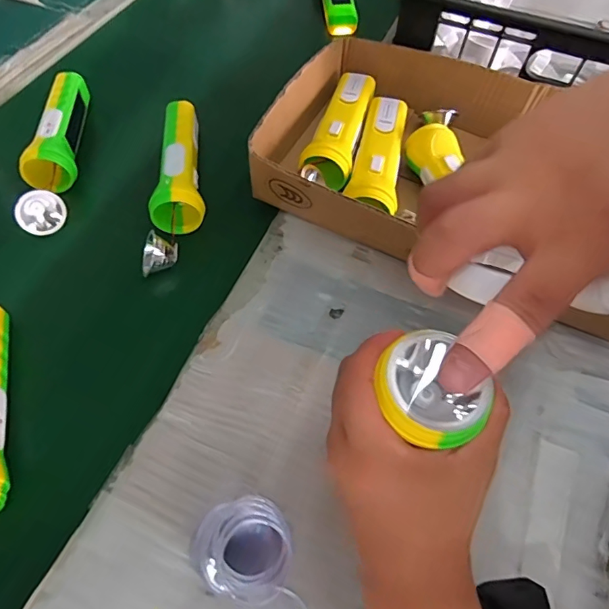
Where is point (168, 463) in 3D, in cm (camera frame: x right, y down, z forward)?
(-9.8, 11.3, 33.7)

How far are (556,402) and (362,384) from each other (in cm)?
22.5

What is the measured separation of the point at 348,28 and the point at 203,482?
607mm

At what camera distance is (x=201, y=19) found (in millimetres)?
907

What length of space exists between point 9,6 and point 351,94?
56.8 cm

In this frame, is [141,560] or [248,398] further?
[248,398]

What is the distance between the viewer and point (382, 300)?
41.1cm

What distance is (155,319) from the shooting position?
44.1cm

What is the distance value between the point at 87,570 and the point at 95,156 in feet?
1.379

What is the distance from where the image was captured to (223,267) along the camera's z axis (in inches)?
19.19

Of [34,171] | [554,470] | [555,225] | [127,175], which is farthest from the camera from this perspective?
[127,175]

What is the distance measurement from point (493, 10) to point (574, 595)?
0.468m

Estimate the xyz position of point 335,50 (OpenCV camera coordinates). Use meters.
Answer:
(0.034, -0.279, 0.481)

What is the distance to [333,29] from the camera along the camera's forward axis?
620mm

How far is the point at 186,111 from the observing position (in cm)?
48.6

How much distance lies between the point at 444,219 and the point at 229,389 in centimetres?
24.1

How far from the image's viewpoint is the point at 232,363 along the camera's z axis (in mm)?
374

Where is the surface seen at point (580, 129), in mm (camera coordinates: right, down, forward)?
(111, -71, 182)

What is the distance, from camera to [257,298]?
0.408 m

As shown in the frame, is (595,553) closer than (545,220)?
No

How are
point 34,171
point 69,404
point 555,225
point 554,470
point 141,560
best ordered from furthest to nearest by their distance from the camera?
point 34,171, point 69,404, point 554,470, point 141,560, point 555,225

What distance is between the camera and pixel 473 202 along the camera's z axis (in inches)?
6.96
